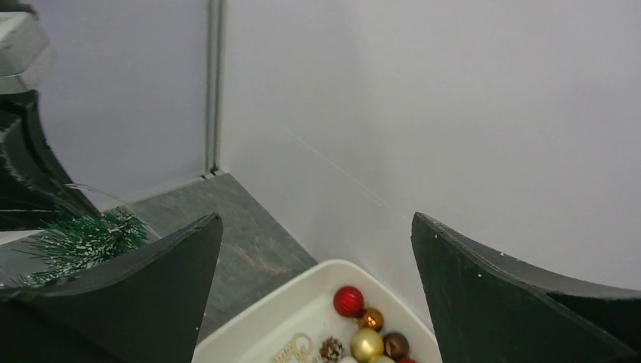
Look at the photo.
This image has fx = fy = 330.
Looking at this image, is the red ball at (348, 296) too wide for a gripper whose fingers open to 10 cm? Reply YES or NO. NO
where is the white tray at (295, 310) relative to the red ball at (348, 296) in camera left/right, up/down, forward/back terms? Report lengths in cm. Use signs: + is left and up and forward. [9.7, -2.6, 0.1]
